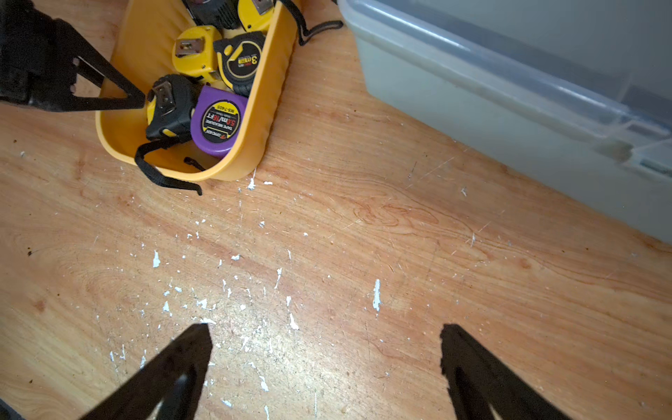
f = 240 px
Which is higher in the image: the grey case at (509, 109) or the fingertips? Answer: The grey case at (509, 109)
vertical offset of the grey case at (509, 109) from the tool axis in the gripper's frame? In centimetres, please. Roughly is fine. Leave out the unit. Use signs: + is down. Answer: -7
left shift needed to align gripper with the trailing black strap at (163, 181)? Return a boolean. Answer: True
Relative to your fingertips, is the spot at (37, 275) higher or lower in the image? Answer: Higher
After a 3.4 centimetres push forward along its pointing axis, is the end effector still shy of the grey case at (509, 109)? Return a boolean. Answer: True
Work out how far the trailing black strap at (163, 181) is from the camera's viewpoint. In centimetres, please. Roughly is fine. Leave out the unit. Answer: 22
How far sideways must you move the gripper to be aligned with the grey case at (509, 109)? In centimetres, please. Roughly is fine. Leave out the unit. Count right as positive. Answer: 10
